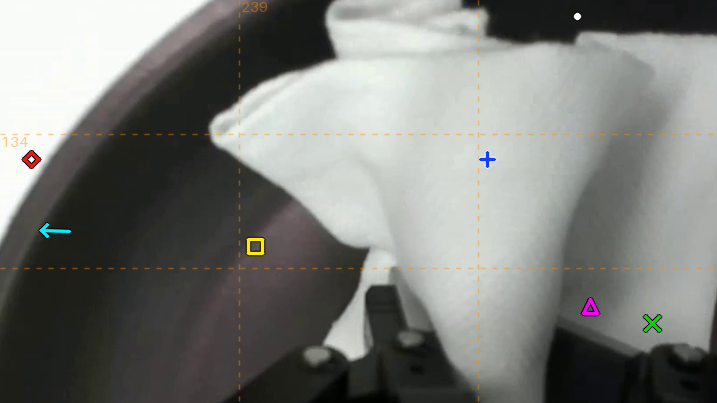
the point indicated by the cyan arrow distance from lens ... 14.8 cm
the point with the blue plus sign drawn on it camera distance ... 12.9 cm
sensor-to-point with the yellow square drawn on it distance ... 18.6 cm
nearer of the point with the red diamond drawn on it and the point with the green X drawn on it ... the point with the green X drawn on it
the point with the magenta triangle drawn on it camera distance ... 15.3 cm
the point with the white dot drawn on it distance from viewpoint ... 16.0 cm
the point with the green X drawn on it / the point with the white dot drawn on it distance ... 7.5 cm
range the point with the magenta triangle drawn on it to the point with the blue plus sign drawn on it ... 5.0 cm
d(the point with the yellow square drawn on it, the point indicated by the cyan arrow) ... 5.9 cm
